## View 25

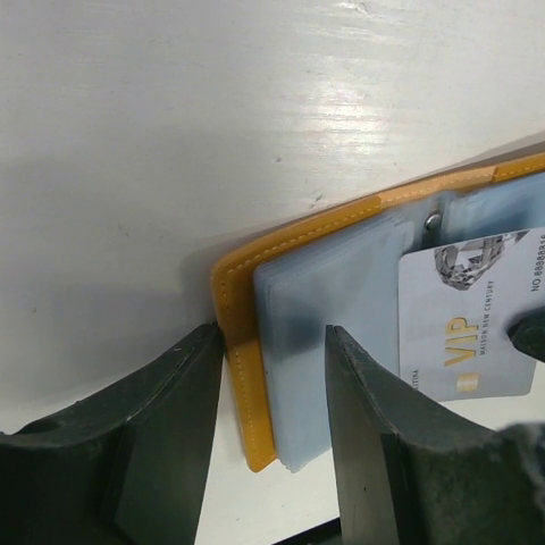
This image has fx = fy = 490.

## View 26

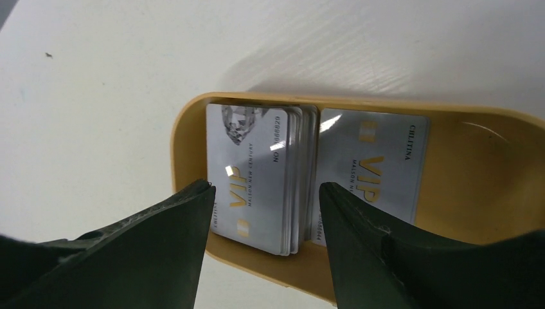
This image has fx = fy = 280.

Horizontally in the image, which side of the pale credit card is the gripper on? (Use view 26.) Left
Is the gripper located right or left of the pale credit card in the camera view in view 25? Left
